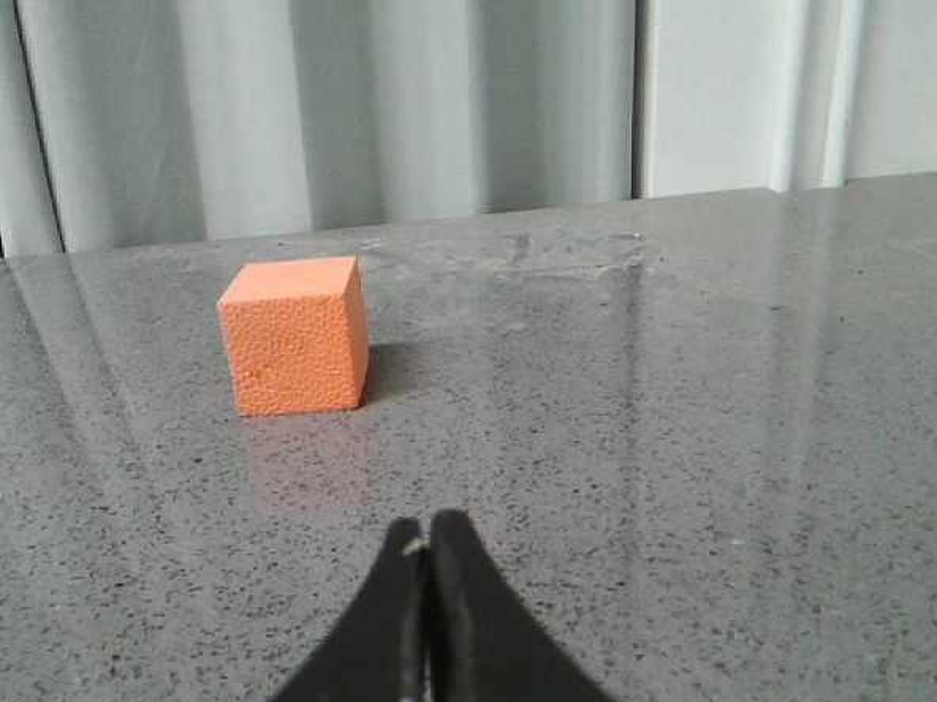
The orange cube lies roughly 25.7 cm from the fingertips.
